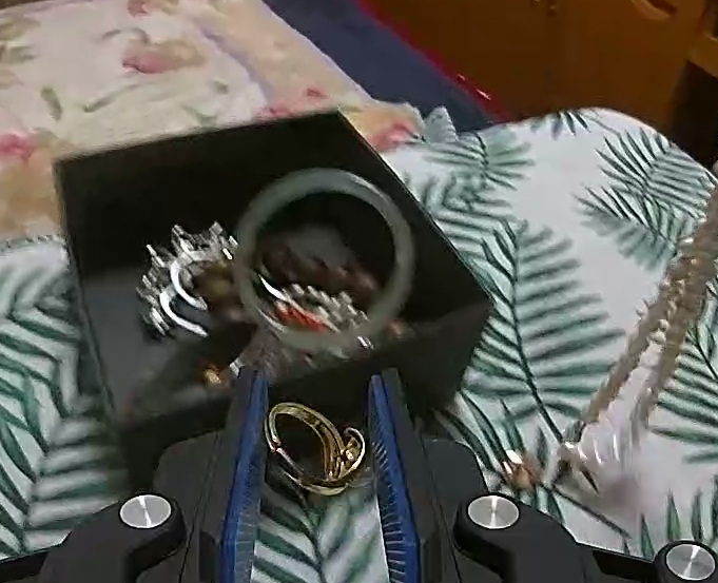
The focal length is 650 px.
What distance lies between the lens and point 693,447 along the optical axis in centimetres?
24.9

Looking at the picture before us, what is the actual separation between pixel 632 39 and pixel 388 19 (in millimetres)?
855

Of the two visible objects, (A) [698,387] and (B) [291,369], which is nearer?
(B) [291,369]

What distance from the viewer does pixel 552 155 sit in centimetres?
38.9

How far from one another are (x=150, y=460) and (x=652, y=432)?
0.652 feet

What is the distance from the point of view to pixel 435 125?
0.822m

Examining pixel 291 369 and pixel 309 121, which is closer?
pixel 291 369

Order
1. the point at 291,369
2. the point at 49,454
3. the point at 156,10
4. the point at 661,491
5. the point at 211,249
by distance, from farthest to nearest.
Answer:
1. the point at 156,10
2. the point at 211,249
3. the point at 661,491
4. the point at 49,454
5. the point at 291,369

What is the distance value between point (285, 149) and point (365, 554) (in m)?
0.173

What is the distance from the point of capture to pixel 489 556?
3.07 inches

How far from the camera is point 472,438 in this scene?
0.799ft

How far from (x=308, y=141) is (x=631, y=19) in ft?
4.005

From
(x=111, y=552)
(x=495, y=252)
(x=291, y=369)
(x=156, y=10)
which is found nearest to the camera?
(x=111, y=552)

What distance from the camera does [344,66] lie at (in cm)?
105.1

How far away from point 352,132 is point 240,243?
0.069m

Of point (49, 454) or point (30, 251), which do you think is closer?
point (49, 454)

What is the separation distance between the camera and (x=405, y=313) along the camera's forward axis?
10.31 inches

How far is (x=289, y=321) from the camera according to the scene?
10.18 inches

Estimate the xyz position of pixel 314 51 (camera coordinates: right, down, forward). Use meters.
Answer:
(-0.075, -0.420, 1.083)

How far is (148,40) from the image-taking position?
1.051 m

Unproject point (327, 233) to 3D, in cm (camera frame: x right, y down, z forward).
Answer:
(-1.5, -2.7, 30.7)

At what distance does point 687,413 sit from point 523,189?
160mm

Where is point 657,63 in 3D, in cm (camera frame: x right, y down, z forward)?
(63.9, -46.5, 121.1)
